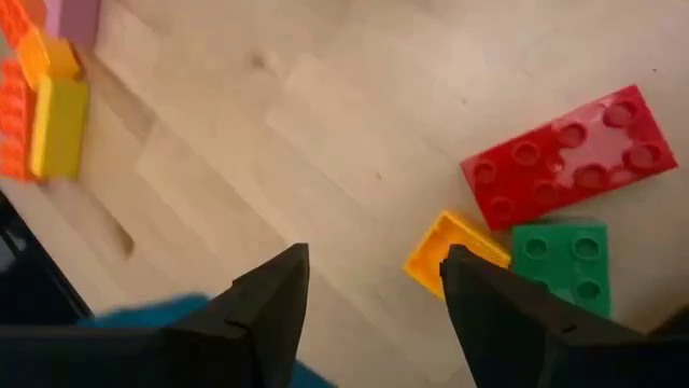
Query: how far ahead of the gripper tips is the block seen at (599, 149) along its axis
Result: 26 mm
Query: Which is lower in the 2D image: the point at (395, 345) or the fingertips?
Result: the point at (395, 345)
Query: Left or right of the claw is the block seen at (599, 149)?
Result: right
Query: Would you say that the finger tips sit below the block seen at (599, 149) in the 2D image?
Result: yes
